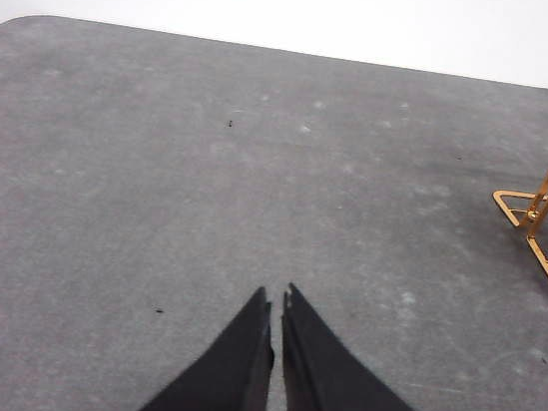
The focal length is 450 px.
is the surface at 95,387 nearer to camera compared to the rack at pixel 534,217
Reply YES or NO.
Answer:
YES
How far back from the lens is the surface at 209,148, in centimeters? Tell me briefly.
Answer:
The depth of the surface at 209,148 is 41.5 cm.
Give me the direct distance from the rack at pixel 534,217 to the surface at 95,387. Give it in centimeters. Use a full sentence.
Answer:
Measured in 3D, the distance from the rack at pixel 534,217 to the surface at 95,387 is 33.3 cm.
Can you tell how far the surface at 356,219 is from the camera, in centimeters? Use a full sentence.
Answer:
The range from the camera to the surface at 356,219 is 35.4 cm.
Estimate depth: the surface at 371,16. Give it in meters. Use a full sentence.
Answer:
The distance between the lens and the surface at 371,16 is 0.658 m.
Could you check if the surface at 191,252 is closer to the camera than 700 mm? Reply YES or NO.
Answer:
YES
